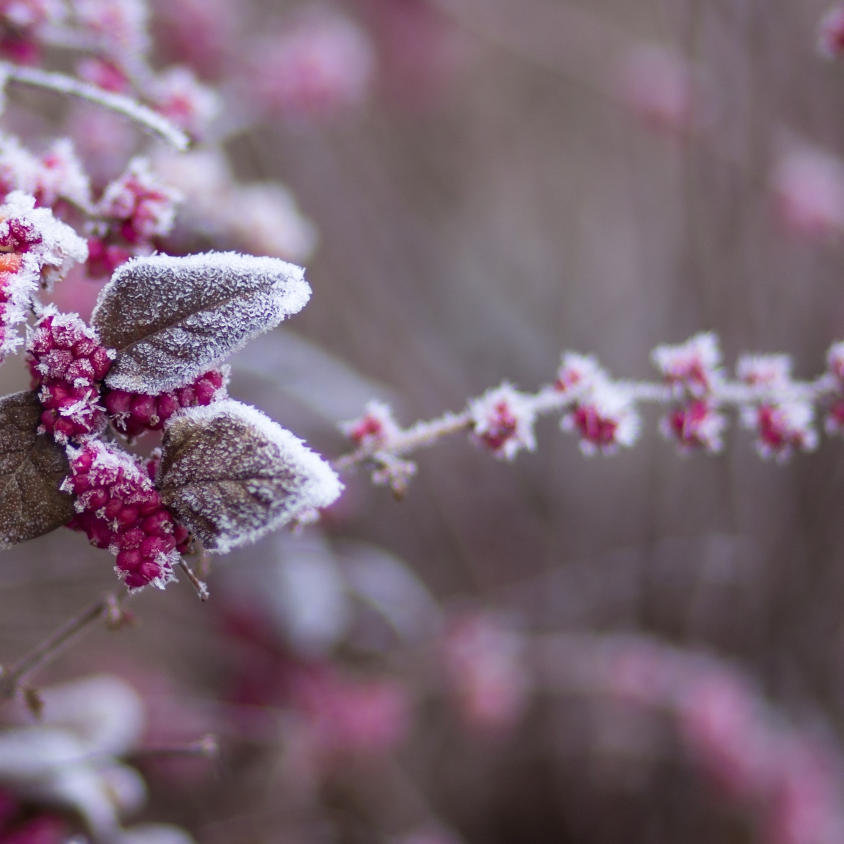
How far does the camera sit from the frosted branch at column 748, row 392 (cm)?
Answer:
That's 16.2 centimetres.
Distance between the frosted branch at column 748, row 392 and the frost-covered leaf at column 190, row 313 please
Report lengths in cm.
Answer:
~7.6 centimetres
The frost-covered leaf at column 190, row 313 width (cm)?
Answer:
Looks like 1.3 centimetres.
